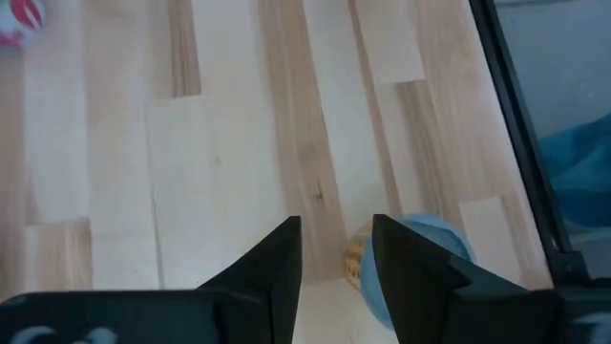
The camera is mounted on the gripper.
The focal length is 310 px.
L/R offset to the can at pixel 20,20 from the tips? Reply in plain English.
227 mm to the left, more or less.

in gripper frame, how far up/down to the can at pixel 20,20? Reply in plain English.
It's 86 mm up.

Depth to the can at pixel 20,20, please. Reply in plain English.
231 mm from the camera.

